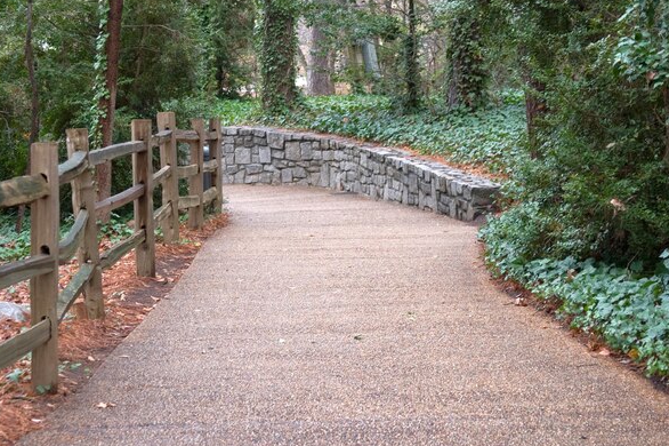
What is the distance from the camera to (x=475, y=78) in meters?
18.7

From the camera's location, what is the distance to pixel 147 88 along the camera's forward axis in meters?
16.2

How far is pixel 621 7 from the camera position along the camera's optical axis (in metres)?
7.10

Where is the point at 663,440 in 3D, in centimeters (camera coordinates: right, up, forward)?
(152, -100, 414)

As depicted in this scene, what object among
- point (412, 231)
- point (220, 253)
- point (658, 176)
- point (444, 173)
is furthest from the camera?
point (444, 173)

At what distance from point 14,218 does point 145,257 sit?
1054 centimetres

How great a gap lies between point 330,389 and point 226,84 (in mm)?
26554

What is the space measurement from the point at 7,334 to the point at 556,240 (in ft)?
14.6

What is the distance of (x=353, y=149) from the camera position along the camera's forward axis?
1915 centimetres

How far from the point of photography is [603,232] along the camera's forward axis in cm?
721

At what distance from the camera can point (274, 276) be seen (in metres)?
8.81

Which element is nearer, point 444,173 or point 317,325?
point 317,325

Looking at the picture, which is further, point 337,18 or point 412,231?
point 337,18

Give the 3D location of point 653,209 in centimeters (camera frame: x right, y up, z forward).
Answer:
(238, 10, 671)

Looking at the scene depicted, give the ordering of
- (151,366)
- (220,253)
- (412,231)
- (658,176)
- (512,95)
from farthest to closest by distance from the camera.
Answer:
(512,95)
(412,231)
(220,253)
(658,176)
(151,366)

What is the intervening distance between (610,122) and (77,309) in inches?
168

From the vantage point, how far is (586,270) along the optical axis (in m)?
6.87

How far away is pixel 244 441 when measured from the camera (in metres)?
4.19

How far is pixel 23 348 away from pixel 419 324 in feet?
10.0

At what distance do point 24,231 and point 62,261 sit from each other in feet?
37.0

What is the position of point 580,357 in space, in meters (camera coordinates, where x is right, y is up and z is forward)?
(1.54, -0.84, 5.61)

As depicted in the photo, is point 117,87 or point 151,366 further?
point 117,87

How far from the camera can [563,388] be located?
497cm
